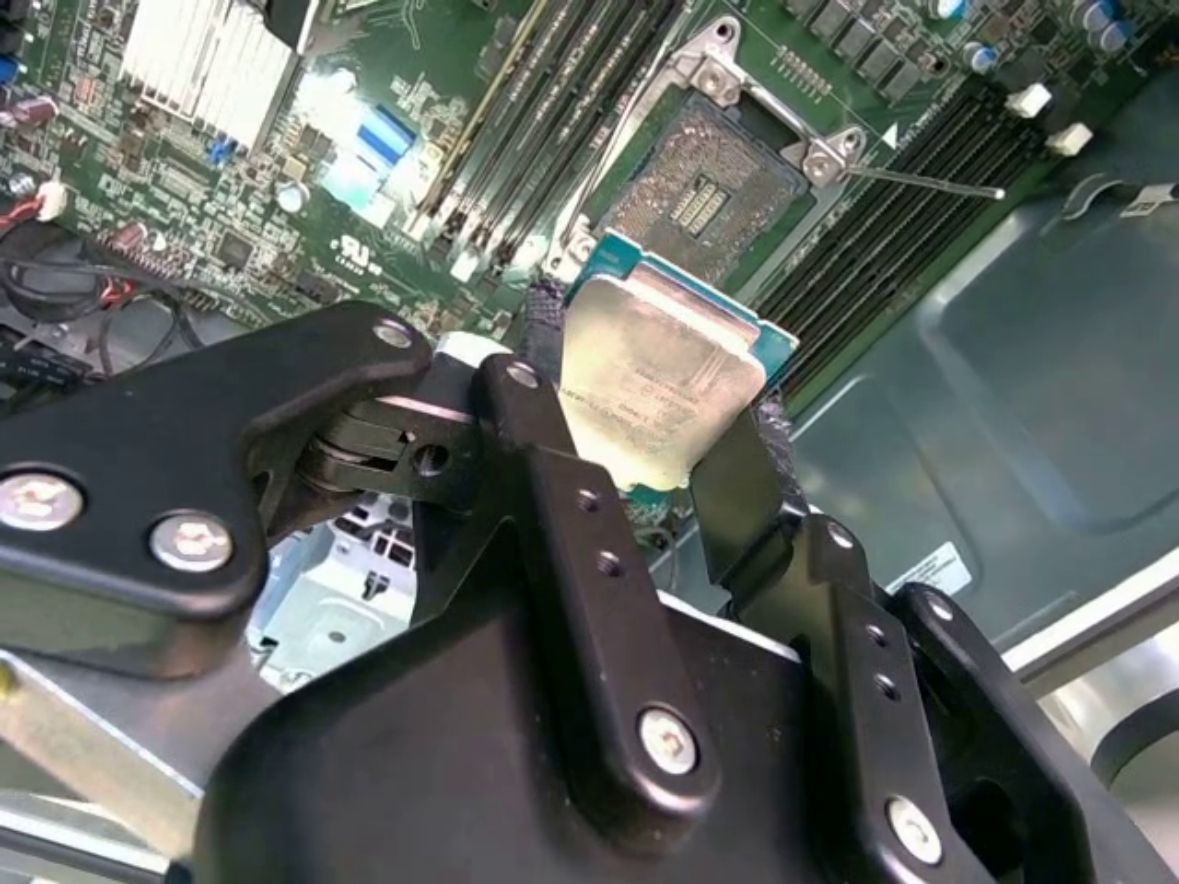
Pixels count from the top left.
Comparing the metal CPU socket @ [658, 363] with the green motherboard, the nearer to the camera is the metal CPU socket.
